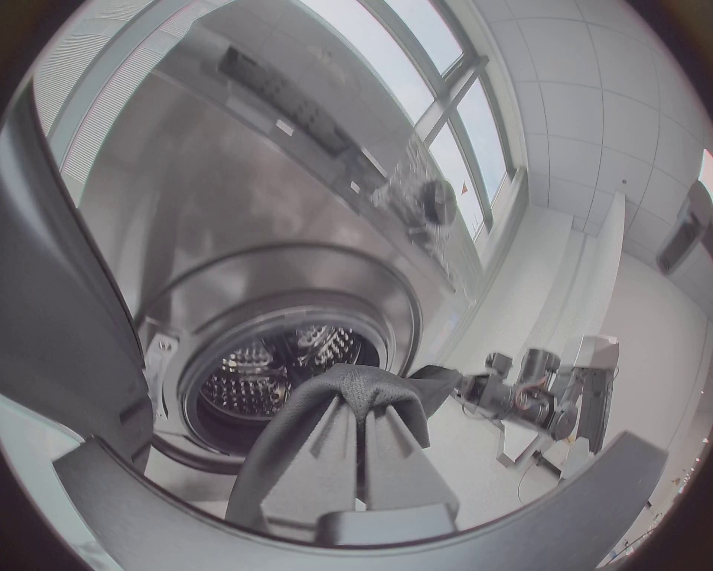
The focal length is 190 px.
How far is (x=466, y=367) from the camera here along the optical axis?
2.08 metres

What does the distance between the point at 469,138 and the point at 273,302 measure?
1.85 meters

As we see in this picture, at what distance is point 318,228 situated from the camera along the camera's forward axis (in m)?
0.16

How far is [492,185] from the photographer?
67.68 inches

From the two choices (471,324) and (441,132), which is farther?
(471,324)

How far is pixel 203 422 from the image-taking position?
0.19 meters

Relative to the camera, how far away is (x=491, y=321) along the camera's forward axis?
2057 mm

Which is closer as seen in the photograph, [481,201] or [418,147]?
[418,147]

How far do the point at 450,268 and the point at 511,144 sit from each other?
2.52 metres

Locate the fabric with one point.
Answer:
[357, 386]

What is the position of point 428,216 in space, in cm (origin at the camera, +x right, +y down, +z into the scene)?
(8.4, -8.0, 21.0)

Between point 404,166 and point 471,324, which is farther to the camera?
point 471,324

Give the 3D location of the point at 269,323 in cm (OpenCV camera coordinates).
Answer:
(-8.3, 3.7, 17.4)

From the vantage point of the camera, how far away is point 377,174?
0.16m

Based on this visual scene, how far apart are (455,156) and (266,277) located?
1710mm

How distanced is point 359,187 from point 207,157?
4.77 inches

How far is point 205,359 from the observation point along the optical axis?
14.9 centimetres

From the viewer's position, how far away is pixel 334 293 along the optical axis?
0.21m
